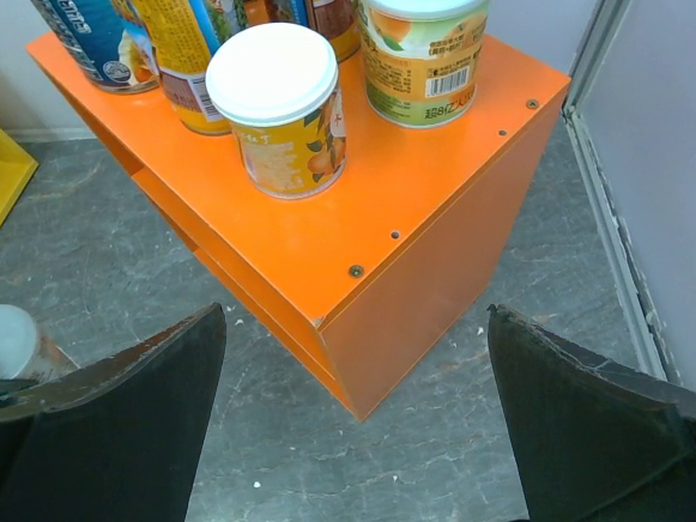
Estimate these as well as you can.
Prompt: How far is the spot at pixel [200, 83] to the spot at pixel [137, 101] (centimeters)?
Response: 9.3 cm.

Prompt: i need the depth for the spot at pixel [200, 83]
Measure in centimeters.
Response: 27.4 cm.

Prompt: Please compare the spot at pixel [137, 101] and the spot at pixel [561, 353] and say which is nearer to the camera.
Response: The spot at pixel [561, 353].

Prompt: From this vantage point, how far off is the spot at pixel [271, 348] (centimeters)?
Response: 60.4 cm.

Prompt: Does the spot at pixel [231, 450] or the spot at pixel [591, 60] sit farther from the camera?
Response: The spot at pixel [591, 60].

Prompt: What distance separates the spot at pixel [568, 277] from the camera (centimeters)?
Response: 61.1 cm.

